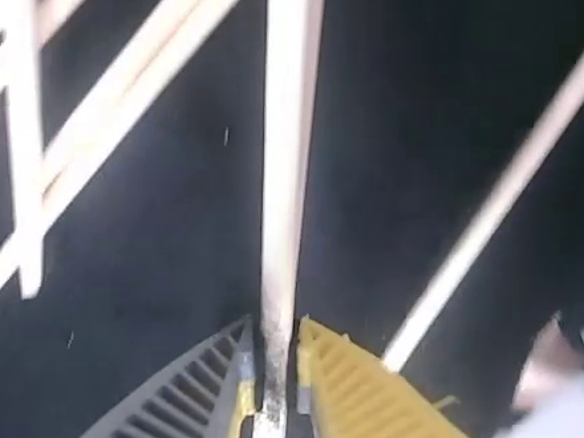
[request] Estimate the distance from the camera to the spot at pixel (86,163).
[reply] 16.2 cm
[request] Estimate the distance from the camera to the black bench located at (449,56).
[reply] 15.3 cm
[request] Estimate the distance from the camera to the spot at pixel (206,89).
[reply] 15.5 cm
